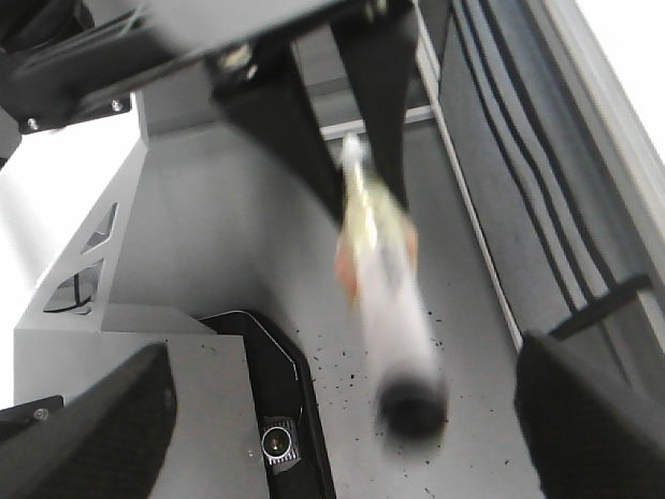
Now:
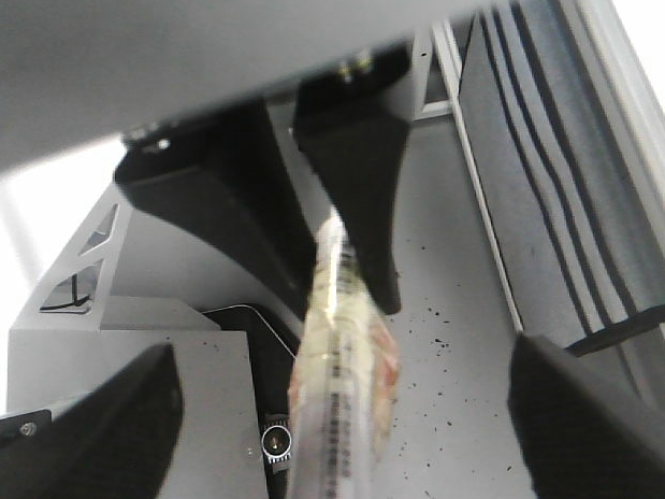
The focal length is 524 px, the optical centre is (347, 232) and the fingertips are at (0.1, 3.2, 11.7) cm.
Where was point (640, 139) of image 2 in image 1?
[605, 115]
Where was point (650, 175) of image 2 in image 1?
[617, 150]
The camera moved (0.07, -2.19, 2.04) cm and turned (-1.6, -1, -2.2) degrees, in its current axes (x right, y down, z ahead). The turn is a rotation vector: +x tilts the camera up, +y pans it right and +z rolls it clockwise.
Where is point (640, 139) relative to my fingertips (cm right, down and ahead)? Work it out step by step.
Same point in image 1: (605, 115)
Lens distortion: small
Corrected for the turn = (605, 115) rotated by (1.6, 1, 2.2) degrees = (623, 109)
Disparity in y = 109 − 139 = -30 px
Pixels from centre = 109 − 232 = -123 px
Depth = (focal length × move down − pixels from centre × move ahead) ÷ disparity = (524 × (-2.19) − (-123) × 2.04) ÷ (-30) = (-1147.56 − (-250.92)) ÷ (-30) = -896.64 ÷ (-30) = 29.9 cm
Right of the camera ≈ 16.5 cm
Down from the camera ≈ -5.3 cm
Offset = (right, down, depth) − fingertips = (16.5, -5.3, 29.9) − (0.1, 3.2, 11.7) = (16.4, -8.5, 18.2) cm
Between the fingers? no
